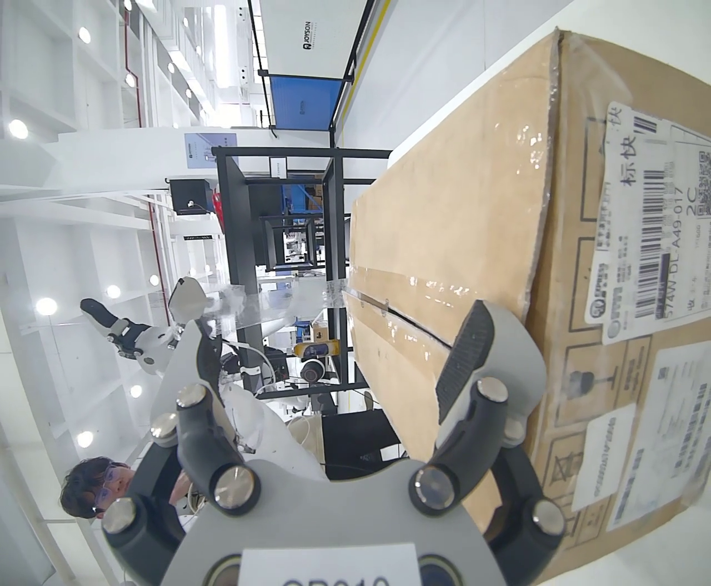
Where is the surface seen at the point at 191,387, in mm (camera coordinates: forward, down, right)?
(79, 28, -46)

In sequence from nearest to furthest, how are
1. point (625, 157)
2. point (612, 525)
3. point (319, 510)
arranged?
point (319, 510) → point (625, 157) → point (612, 525)

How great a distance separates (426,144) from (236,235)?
0.717m

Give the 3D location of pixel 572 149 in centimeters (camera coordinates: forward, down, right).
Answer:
(8.2, -4.6, 7.3)

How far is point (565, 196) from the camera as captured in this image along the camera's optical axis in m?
0.085

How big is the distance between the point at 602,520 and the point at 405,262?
17.6 cm

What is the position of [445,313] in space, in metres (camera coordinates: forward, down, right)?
(0.144, 0.012, 0.052)

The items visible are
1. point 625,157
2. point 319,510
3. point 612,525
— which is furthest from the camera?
point 612,525

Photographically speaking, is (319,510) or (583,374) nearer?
(319,510)

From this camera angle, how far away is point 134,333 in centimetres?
31.5

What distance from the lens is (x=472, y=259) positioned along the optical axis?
0.390 ft

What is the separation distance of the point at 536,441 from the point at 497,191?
0.324 ft

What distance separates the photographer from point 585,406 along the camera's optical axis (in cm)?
10.3

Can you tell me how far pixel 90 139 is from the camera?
253.3 cm

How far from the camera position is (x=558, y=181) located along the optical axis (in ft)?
0.277

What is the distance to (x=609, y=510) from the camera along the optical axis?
12.0 cm

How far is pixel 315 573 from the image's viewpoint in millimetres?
45

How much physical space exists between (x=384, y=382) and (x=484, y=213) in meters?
0.197

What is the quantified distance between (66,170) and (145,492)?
4020 mm

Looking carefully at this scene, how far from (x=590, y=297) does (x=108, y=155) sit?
382.2cm

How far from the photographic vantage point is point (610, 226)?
0.089 m

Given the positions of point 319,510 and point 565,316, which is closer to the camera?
point 319,510

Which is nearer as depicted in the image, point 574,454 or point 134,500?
point 134,500
